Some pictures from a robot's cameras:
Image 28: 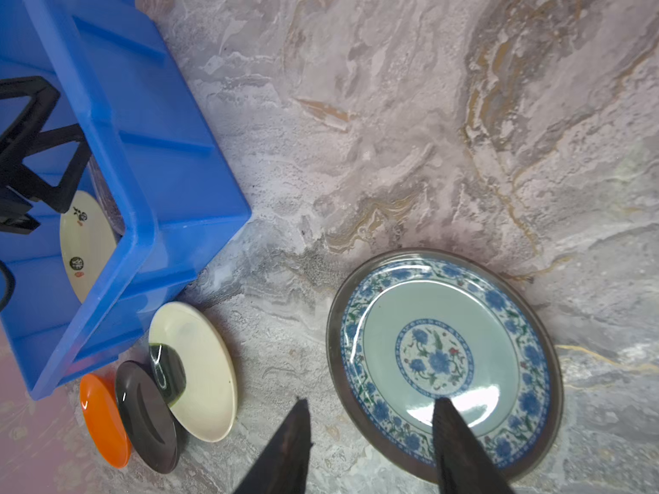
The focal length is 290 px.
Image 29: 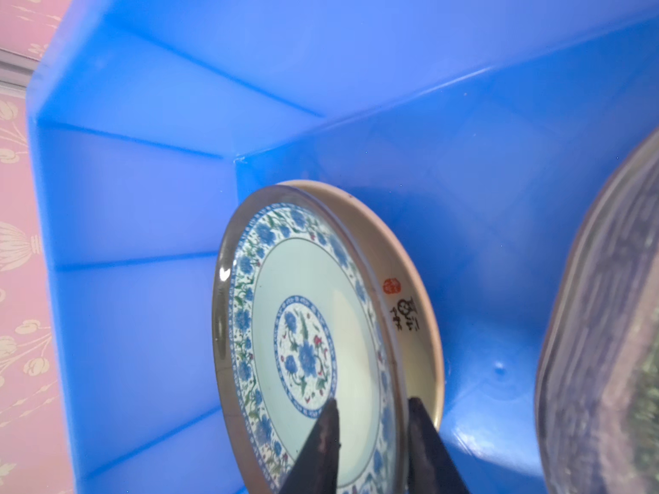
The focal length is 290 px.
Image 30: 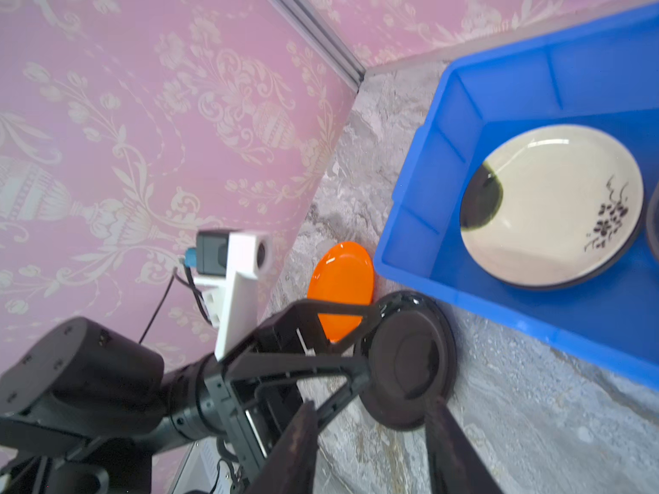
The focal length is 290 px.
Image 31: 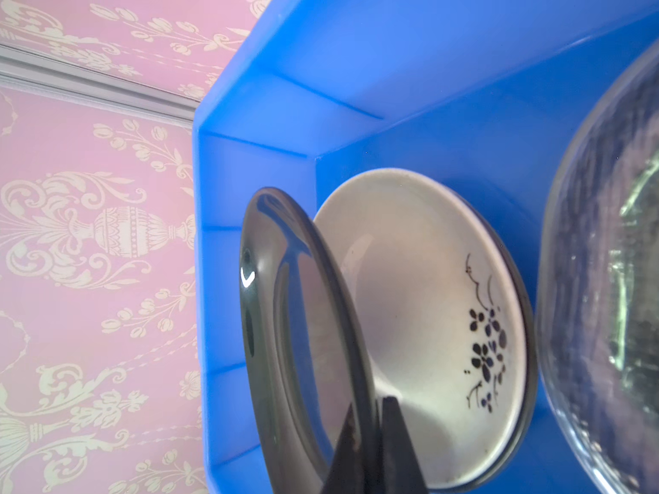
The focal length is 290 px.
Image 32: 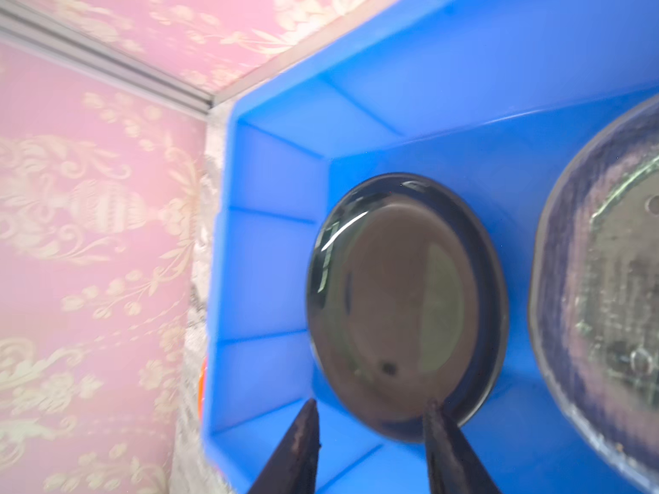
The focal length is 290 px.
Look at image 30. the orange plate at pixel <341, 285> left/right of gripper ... left
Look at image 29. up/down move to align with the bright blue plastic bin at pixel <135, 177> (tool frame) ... up 5.1 cm
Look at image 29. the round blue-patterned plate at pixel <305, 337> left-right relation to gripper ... left
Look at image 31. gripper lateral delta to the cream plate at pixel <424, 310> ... right 2.9 cm
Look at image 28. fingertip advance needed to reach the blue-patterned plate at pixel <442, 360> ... 8.4 cm
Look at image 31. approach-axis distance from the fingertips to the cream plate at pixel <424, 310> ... 6.4 cm
